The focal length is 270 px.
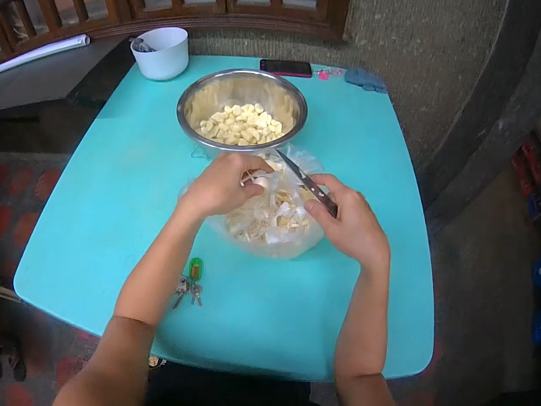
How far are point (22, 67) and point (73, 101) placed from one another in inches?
22.94

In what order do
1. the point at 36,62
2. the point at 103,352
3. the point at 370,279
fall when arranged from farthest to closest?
the point at 36,62 → the point at 370,279 → the point at 103,352

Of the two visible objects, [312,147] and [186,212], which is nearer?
[186,212]

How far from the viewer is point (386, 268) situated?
0.931 ft

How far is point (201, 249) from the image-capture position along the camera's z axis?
0.466m

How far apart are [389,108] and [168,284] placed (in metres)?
0.763

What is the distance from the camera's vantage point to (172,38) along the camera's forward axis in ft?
2.143

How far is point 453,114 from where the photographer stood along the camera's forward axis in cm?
90.5

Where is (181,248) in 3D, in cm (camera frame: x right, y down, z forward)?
(-10.5, 5.6, 30.1)

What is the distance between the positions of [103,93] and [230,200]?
64.0cm

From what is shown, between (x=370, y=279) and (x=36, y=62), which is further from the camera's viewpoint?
(x=36, y=62)

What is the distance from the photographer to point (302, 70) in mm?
774

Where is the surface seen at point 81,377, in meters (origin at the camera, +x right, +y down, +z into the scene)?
(-0.165, 0.169, 0.160)

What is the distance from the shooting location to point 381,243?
282 millimetres

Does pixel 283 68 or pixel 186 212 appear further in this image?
pixel 283 68

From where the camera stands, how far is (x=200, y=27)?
2.359 ft

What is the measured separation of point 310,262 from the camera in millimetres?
452

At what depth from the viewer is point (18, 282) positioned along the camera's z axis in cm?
34.8

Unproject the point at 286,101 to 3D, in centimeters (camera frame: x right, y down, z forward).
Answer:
(4.1, -21.9, 54.9)

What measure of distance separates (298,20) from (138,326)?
877 mm

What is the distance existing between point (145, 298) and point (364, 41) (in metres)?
0.933

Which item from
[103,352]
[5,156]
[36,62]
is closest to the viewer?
[103,352]

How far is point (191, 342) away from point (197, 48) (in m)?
0.892
